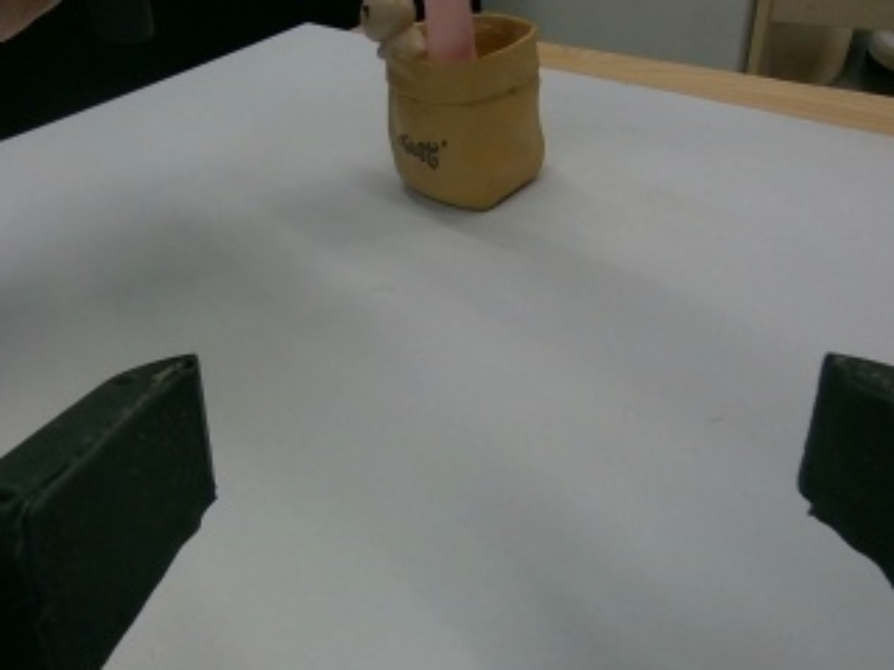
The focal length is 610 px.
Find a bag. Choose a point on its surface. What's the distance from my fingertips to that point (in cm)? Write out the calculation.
Where the fingertips would meet: at (496, 369), depth ≈ 11.2 cm
Bag: at (465, 104), depth ≈ 28.0 cm
Forward = object depth - fingertip depth = 28.0 - 11.2 = 16.8 cm
Right of the fingertips ≈ -0.1 cm
Down from the fingertips ≈ -11.3 cm
Straight-line distance = √(forward² + right² + down²) = √(16.8² + (-0.1)² + (-11.3)²) = 20.2 cm
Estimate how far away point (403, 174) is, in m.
0.334
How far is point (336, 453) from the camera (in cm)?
21.2
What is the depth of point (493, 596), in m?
0.167
